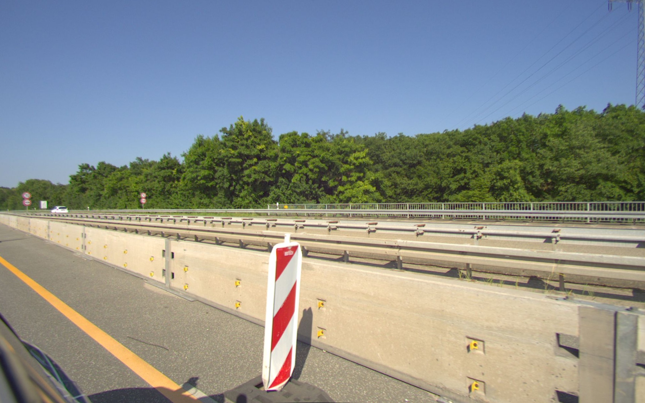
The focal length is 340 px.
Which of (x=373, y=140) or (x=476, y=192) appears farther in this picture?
(x=373, y=140)

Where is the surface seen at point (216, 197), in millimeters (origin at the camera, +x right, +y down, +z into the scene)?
(-12233, -299, 40781)

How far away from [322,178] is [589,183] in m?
26.5

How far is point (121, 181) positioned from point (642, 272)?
81.0 m

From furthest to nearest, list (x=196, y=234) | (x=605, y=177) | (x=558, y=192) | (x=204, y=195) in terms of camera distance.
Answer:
(x=204, y=195) → (x=558, y=192) → (x=605, y=177) → (x=196, y=234)

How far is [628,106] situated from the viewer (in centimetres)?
3463

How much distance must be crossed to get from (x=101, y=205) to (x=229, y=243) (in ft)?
219

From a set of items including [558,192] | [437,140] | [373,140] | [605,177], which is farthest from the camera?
[373,140]

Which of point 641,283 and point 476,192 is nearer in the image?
point 641,283

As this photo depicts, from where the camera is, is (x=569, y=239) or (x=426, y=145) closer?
(x=569, y=239)

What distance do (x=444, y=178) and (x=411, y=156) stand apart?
887 cm

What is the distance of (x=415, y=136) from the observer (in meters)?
56.8

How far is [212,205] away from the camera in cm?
4108

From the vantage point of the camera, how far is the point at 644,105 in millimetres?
33590

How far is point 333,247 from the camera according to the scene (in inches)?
288

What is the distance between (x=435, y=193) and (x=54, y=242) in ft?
125

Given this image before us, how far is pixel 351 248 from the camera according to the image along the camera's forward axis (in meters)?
7.07

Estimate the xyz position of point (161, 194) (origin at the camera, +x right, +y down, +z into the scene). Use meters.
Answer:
(-23.88, -0.80, 51.19)

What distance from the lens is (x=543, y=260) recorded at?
16.1 ft

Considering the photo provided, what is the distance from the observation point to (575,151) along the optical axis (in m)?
30.1

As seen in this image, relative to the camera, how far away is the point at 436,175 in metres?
39.1

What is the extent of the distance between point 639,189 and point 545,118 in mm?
15822

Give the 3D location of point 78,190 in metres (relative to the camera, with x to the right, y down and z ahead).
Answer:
(-54.15, -2.25, 75.95)
